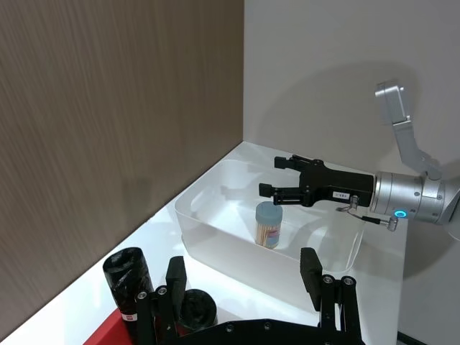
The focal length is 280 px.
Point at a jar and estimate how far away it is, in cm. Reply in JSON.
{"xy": [269, 225], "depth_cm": 50.7}
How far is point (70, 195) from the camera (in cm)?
45.0
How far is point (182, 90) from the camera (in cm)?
61.1
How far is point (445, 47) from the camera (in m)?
0.576
